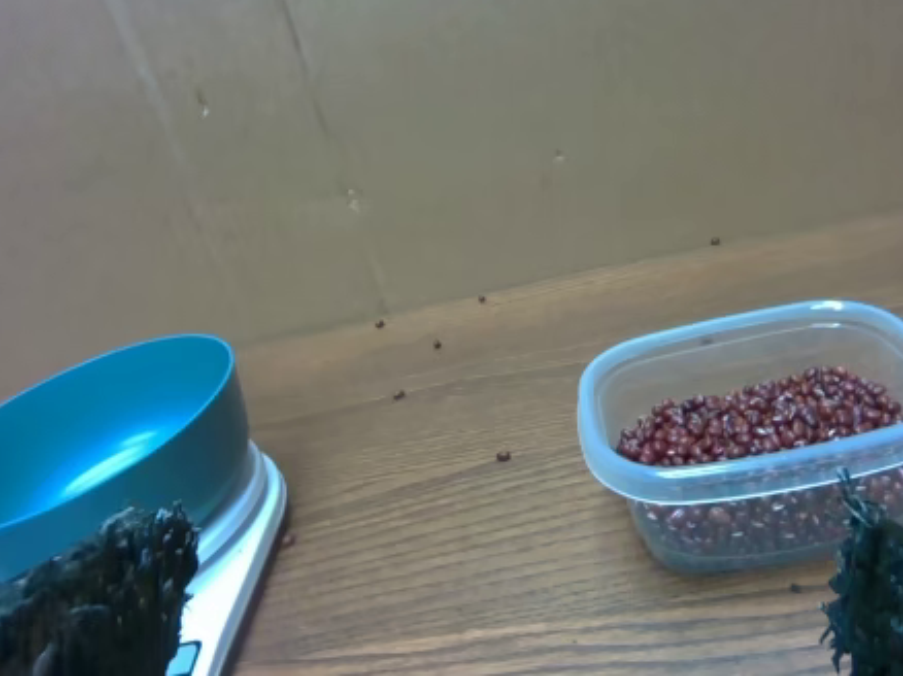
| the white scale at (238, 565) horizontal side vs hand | Left |
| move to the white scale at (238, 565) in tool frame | Left 15 cm / down 20 cm / forward 18 cm |
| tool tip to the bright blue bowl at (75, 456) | 43 cm |
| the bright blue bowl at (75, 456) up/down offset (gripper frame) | Down 19 cm |
